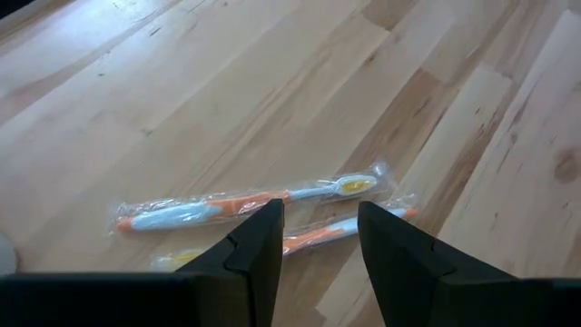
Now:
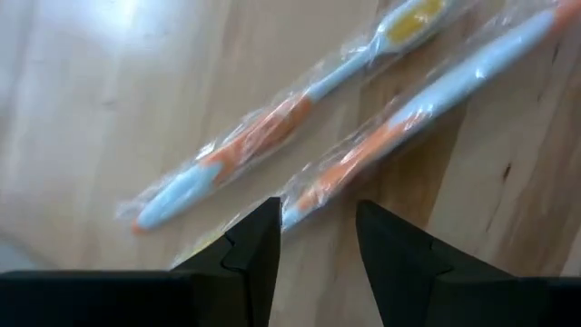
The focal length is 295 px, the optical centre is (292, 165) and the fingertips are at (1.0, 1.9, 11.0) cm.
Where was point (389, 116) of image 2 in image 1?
[328, 224]
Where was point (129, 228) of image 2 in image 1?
[117, 223]
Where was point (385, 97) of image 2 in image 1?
[326, 215]
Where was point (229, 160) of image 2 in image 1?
[229, 208]
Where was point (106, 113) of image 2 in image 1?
[139, 137]
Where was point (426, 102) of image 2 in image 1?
[348, 225]
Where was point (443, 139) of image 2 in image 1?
[346, 248]
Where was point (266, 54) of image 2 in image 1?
[276, 161]
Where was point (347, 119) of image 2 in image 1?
[305, 216]
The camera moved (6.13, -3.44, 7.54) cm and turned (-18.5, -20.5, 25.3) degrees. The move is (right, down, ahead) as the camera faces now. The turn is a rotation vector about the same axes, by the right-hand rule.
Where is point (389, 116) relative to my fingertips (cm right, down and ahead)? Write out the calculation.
Same point in image 1: (328, 224)
Lens distortion: small
With the camera's turn undone = (328, 224) rotated by (18.5, 20.5, -25.3) degrees = (446, 82)
Disparity in x = 446 - 389 = 57 px
Pixels from centre = 446 - 292 = 154 px
Depth = (focal length × move right - pixels from centre × move ahead) / disparity = (295 × 6.13 - 154 × 7.54) / 57 = (1808.35 - 1161.16) / 57 = 647.19 / 57 = 11.4 cm
Right of the camera = (x - centre x) × depth / focal length = (389 - 292) × 11.4 / 295 = 3.7 cm
Down from the camera = (y - centre y) × depth / focal length = (116 - 165) × 11.4 / 295 = -1.9 cm
From the fingertips = (right, down, depth) - fingertips = (3.7, -1.9, 11.4) - (1.0, 1.9, 11.0) = (2.7, -3.8, 0.4) cm
Between the fingers? no
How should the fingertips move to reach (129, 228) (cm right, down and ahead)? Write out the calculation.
Same point in image 1: (117, 223)
Lens distortion: small
With the camera's turn undone = (117, 223) rotated by (18.5, 20.5, -25.3) degrees = (255, 166)
Disparity in x = 255 - 129 = 126 px
Pixels from centre = 255 - 292 = -37 px
Depth = (focal length × move right - pixels from centre × move ahead) / disparity = (295 × 6.13 - (-37) × 7.54) / 126 = (1808.35 - (-278.98)) / 126 = 2087.33 / 126 = 16.6 cm
Right of the camera = (x - centre x) × depth / focal length = (129 - 292) × 16.6 / 295 = -9.2 cm
Down from the camera = (y - centre y) × depth / focal length = (228 - 165) × 16.6 / 295 = 3.5 cm
From the fingertips = (right, down, depth) - fingertips = (-9.2, 3.5, 16.6) - (1.0, 1.9, 11.0) = (-10.2, 1.6, 5.6) cm
Between the fingers? no
